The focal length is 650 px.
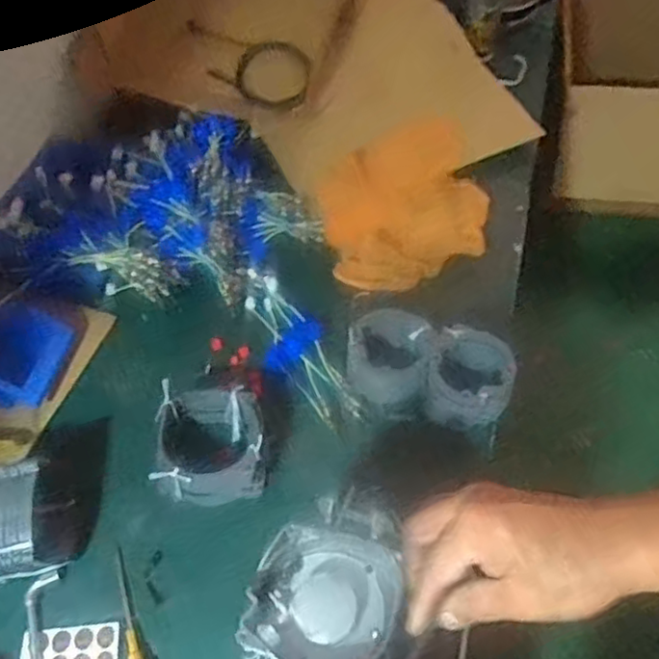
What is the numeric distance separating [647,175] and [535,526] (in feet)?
5.378

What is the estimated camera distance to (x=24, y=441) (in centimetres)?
80.5

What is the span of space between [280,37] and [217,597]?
2.764ft

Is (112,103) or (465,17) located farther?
(465,17)

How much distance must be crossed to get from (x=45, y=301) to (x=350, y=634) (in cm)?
61.1

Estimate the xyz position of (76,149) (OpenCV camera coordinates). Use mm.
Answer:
(-391, -278, 1007)

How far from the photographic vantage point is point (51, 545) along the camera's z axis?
737mm

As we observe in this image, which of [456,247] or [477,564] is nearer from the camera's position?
[477,564]

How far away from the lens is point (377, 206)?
97.2 cm

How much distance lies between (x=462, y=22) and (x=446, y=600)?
1.105 metres

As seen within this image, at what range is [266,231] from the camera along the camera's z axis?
38.13 inches

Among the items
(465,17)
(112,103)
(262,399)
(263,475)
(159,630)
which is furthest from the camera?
(465,17)

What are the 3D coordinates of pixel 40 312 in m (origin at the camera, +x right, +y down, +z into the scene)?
(-0.389, -0.023, 0.878)

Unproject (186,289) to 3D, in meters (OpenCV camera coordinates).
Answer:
(-0.202, -0.056, 0.920)

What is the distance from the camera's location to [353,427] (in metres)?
0.810

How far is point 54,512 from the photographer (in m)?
0.757

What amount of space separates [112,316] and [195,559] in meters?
0.364

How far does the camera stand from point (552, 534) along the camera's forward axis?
0.355m

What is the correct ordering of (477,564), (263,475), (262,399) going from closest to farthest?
1. (477,564)
2. (263,475)
3. (262,399)

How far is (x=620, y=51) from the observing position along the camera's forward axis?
6.897ft

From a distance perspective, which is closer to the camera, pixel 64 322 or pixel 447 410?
pixel 447 410

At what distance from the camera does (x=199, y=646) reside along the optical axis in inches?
27.18

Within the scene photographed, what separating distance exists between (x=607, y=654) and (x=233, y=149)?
1.195 metres
